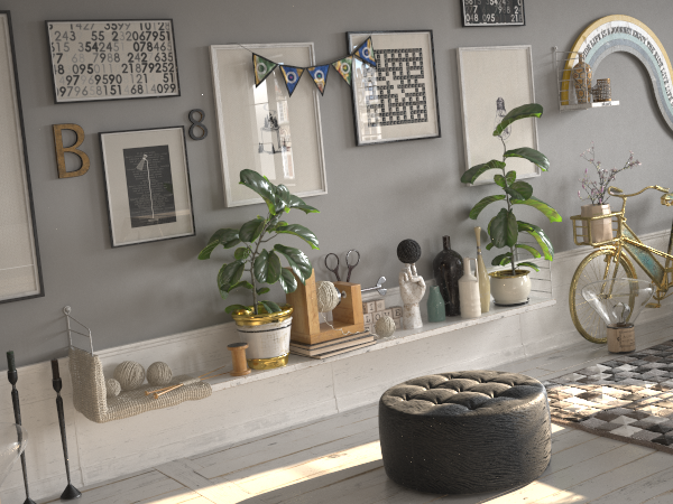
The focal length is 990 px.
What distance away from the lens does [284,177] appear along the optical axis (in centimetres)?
504

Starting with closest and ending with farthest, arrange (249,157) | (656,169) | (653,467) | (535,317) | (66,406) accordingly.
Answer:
(653,467), (66,406), (249,157), (535,317), (656,169)

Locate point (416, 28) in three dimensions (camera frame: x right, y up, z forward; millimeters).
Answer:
(448, 1250, 5482)

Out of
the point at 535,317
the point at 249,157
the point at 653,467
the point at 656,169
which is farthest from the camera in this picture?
the point at 656,169

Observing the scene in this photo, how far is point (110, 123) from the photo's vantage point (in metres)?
4.56

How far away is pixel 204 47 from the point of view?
479 cm

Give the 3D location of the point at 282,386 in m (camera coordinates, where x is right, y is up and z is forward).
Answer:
(-0.28, -0.69, 5.13)

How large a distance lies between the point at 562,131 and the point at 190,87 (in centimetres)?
254

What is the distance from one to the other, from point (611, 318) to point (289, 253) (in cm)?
217

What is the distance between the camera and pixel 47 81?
14.4 ft

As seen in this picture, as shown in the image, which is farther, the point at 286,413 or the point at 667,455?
the point at 286,413

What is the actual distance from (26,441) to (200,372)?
3.22 feet

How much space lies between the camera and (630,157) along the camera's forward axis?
6.16 metres

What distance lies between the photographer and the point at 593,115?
248 inches

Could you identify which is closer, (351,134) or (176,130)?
(176,130)

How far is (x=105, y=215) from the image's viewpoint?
15.0 feet

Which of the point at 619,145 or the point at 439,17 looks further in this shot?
the point at 619,145

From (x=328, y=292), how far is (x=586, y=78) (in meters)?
2.22

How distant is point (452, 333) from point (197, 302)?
1.63 metres

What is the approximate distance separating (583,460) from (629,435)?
1.09 feet

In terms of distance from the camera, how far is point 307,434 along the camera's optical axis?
4995 mm

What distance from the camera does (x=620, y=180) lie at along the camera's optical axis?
6477 millimetres

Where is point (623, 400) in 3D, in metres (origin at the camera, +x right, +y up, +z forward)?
(1.44, -0.75, 4.94)
